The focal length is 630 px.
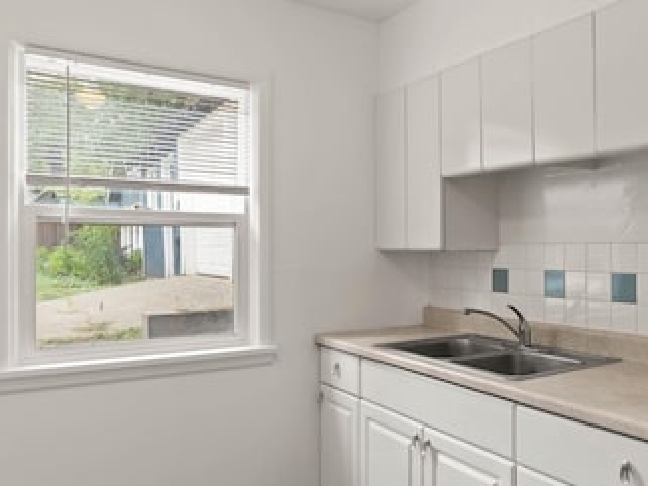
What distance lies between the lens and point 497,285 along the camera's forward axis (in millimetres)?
2770

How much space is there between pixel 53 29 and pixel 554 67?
183 cm

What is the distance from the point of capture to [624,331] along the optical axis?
2131 mm

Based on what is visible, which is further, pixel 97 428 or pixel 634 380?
pixel 97 428

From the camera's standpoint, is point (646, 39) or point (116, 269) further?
point (116, 269)

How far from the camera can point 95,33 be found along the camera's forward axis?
2.63 meters

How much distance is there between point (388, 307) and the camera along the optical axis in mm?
3183

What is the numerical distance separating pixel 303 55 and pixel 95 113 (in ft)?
3.05

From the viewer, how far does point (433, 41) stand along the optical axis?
2780mm

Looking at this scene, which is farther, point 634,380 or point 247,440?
point 247,440

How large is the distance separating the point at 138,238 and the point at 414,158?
1216mm

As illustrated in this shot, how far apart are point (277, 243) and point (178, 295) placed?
1.54ft

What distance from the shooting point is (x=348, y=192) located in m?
3.11

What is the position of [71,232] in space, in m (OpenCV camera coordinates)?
(-0.94, -0.04, 2.65)

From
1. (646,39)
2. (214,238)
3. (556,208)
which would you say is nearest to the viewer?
(646,39)

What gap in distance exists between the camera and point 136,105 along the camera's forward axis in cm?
278

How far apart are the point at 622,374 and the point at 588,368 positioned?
128 millimetres

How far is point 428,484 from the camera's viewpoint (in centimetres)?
216

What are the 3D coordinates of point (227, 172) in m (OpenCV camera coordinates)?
(-0.41, -0.31, 2.94)

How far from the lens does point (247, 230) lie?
2959 millimetres

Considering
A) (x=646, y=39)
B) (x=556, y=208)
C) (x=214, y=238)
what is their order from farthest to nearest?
(x=214, y=238), (x=556, y=208), (x=646, y=39)

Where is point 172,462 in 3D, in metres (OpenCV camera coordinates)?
(-0.59, 0.90, 2.72)

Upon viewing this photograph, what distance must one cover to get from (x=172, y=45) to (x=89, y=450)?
163 centimetres
